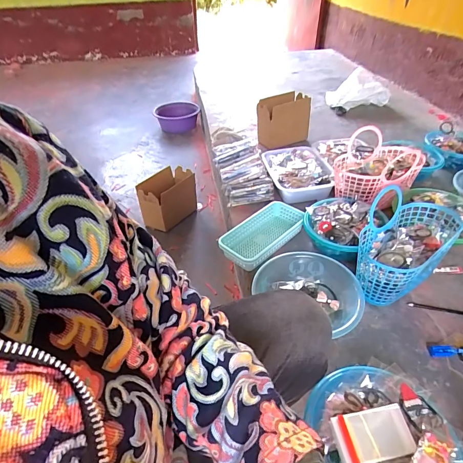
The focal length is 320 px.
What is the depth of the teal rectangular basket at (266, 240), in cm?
93.8
